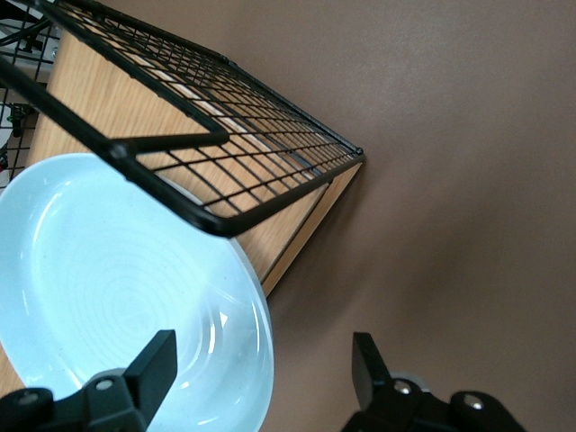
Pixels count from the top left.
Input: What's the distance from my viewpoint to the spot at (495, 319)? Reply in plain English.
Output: Roughly 29.8 cm from the viewpoint.
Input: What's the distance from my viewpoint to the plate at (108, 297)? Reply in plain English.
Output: Roughly 20.2 cm from the viewpoint.
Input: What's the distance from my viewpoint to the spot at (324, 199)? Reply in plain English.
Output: Roughly 28.0 cm from the viewpoint.
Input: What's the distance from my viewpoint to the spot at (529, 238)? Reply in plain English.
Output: Roughly 27.5 cm from the viewpoint.
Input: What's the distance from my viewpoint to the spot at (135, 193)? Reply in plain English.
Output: Roughly 17.6 cm from the viewpoint.
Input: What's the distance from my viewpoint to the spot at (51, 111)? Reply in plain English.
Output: Roughly 7.4 cm from the viewpoint.
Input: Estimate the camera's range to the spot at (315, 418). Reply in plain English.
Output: Roughly 38.1 cm from the viewpoint.
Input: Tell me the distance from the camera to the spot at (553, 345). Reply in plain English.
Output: Estimated at 28.8 cm.
